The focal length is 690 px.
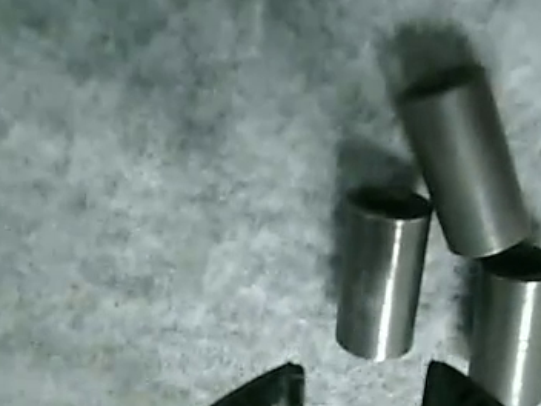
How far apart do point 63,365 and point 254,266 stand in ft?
0.185

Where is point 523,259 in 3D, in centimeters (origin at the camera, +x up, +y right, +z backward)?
(-1.2, 5.4, -14.3)

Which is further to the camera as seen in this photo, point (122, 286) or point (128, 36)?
point (122, 286)

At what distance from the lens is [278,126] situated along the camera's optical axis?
14.7cm

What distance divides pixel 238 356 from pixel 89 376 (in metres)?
0.038

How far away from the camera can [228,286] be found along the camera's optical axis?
16.3 cm

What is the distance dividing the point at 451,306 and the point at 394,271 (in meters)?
0.025

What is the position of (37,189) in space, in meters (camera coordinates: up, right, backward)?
(0.003, -0.051, -0.161)

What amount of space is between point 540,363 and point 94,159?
0.348 feet

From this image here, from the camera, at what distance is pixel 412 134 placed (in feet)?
0.439

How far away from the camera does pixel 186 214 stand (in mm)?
158

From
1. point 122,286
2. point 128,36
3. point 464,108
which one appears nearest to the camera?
point 464,108

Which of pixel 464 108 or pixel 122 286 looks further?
pixel 122 286

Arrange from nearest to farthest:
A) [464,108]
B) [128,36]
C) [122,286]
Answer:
[464,108], [128,36], [122,286]

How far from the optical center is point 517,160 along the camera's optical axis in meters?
0.142

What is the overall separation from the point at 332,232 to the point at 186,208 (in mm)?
33

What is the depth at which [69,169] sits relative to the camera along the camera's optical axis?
0.158 meters

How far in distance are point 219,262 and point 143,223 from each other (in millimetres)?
19

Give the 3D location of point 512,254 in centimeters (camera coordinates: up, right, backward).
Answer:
(-1.1, 5.2, -14.5)

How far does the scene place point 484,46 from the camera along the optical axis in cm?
13.5

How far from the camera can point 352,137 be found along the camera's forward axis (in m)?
0.146

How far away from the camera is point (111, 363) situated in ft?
0.574
